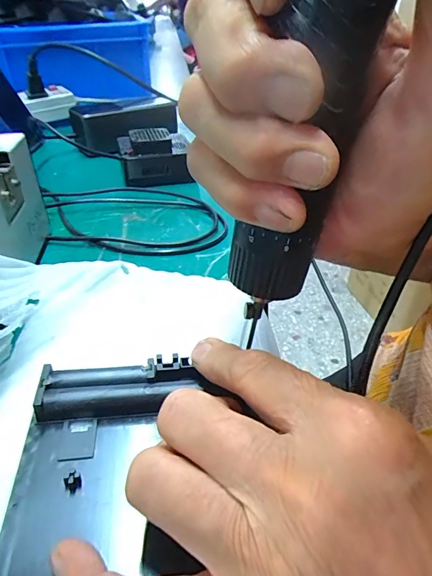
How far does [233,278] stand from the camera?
0.17m

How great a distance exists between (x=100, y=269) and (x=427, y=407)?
0.655ft

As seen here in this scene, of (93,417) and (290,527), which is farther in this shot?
(93,417)

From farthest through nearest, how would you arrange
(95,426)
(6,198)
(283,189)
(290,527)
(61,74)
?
(61,74)
(6,198)
(95,426)
(283,189)
(290,527)

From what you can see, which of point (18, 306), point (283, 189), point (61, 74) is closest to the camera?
point (283, 189)

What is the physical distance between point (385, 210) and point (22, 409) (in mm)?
192

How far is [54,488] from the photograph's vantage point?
158 millimetres

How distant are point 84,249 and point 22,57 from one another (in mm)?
353

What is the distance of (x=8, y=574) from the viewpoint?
0.440 ft

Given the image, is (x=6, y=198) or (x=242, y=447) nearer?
(x=242, y=447)

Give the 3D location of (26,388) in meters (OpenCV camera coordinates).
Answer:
(-0.098, 0.052, 0.206)

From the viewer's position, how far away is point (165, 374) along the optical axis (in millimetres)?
195

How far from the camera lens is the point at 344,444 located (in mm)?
109

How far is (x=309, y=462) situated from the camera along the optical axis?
111 millimetres

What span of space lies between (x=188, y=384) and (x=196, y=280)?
0.262ft

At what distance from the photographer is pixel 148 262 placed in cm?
30.6

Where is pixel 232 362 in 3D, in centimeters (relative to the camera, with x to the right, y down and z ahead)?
(0.6, 2.9, 15.4)

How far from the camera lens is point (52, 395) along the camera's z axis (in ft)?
0.59

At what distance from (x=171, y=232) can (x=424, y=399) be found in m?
0.22

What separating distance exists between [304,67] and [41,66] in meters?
0.54

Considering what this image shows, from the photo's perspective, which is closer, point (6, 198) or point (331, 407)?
point (331, 407)

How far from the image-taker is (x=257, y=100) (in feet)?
0.38

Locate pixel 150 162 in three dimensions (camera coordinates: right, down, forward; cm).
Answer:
(-6.6, -12.6, 39.9)
